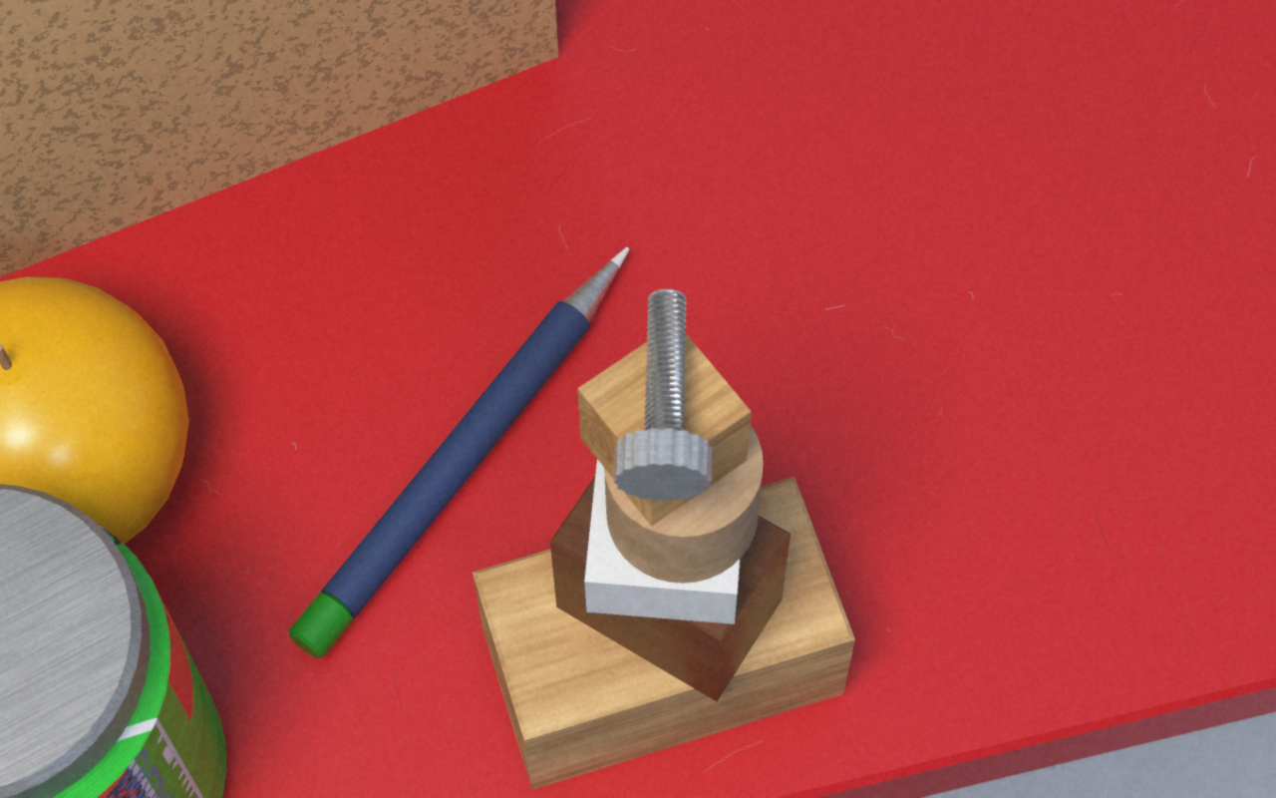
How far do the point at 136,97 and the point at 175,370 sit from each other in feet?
0.244

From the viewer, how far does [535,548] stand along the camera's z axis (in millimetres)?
685

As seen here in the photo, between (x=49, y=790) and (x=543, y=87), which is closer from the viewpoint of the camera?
(x=49, y=790)

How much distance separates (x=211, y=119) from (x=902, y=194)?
0.642 ft

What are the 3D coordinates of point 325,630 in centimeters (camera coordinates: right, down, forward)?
(-8.1, 6.0, 66.5)

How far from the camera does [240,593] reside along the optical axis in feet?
2.233

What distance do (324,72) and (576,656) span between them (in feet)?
0.611

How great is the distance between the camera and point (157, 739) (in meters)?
0.578

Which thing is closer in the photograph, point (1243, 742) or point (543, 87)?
point (543, 87)

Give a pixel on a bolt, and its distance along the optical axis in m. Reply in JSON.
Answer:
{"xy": [663, 439], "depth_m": 0.499}

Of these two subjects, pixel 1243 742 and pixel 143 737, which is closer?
pixel 143 737

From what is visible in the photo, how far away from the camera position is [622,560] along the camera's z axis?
22.26 inches

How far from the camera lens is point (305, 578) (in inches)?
26.86

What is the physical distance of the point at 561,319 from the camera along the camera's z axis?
701mm

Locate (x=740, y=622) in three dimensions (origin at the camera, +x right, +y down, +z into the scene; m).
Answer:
(0.024, 0.052, 0.589)

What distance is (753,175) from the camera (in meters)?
0.733

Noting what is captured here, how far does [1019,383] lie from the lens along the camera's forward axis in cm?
70.5

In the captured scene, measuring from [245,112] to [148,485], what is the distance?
116 millimetres
